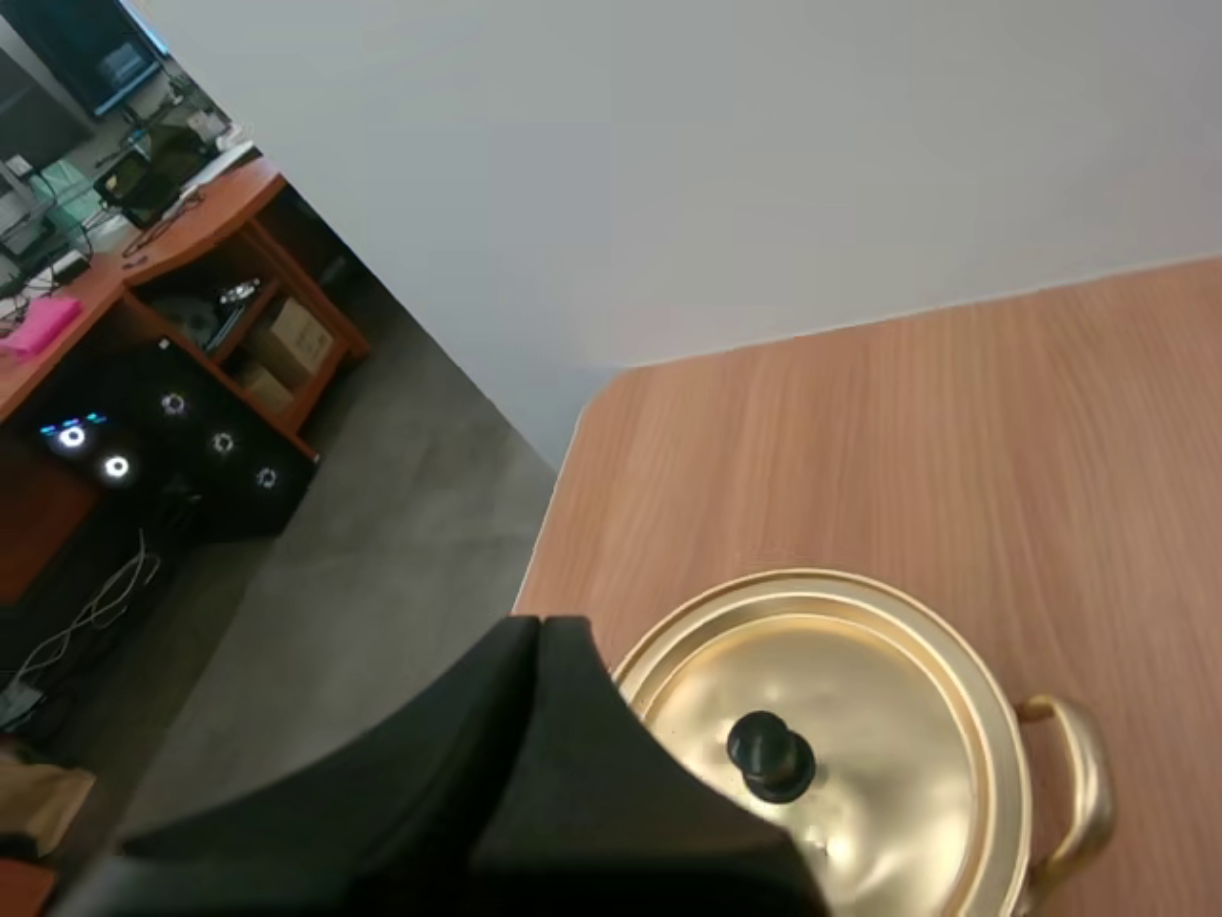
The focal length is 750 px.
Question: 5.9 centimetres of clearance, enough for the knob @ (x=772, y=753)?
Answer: yes

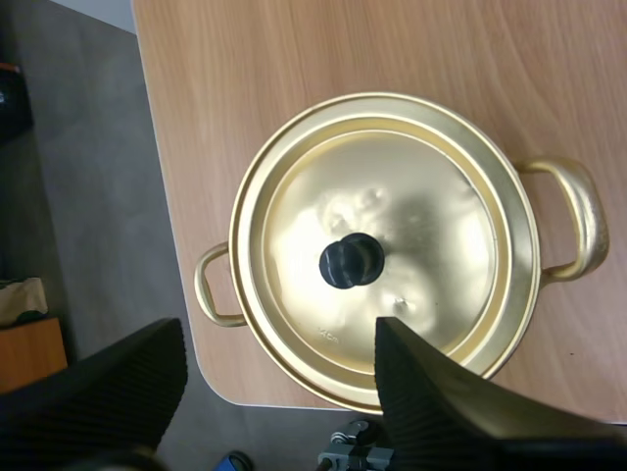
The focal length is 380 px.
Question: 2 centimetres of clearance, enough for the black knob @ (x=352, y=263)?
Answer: no

